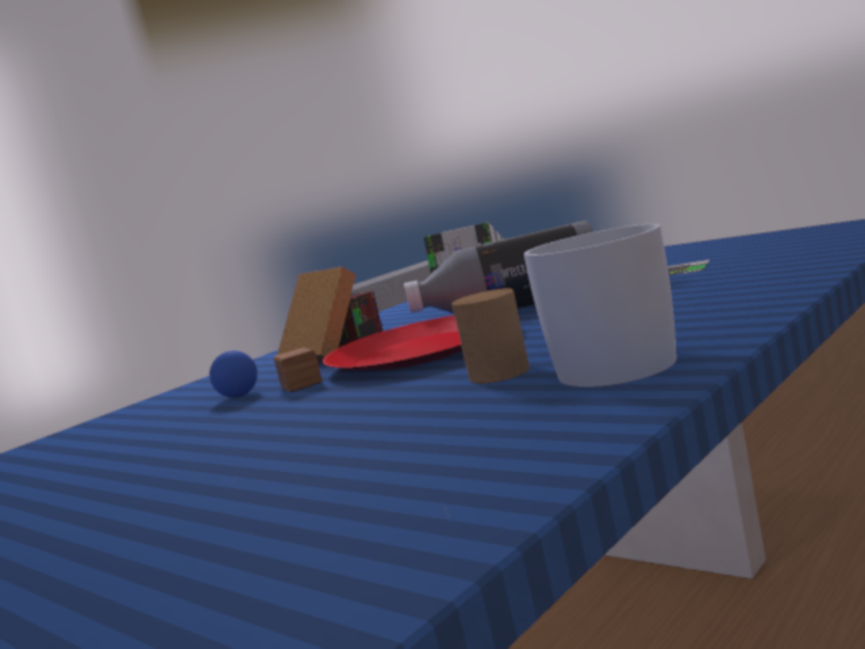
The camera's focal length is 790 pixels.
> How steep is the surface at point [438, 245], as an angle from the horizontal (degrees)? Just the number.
78
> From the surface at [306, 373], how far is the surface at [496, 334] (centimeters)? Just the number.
19.5
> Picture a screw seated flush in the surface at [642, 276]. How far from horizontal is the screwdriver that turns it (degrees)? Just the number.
1
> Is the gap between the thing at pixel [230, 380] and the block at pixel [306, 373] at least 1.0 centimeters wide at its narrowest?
yep
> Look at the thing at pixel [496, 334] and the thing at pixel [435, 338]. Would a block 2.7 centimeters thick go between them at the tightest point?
yep
